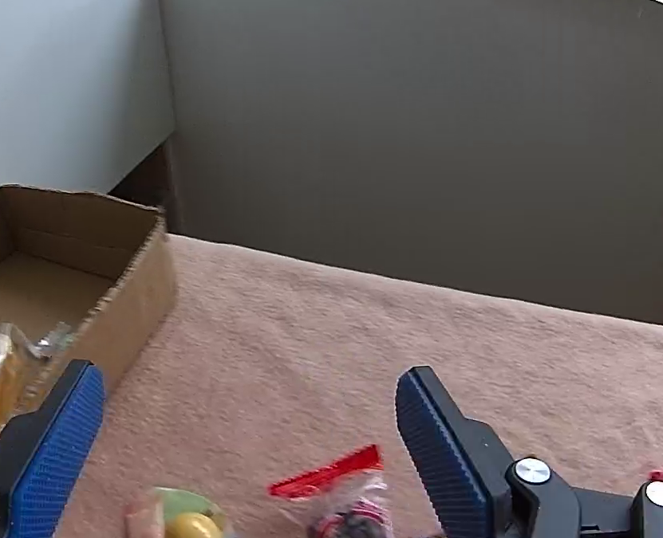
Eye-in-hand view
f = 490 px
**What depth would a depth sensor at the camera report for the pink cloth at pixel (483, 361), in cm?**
28.0 cm

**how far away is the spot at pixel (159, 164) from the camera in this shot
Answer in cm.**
80.1 cm

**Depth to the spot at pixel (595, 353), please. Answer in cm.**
28.5 cm

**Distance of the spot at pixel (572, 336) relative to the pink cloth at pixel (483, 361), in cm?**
7.1 cm

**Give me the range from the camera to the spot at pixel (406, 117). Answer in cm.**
67.5 cm

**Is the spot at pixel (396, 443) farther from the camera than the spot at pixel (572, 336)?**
no

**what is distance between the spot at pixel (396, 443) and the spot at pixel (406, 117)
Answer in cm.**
53.6 cm

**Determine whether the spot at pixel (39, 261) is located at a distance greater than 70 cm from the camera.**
no

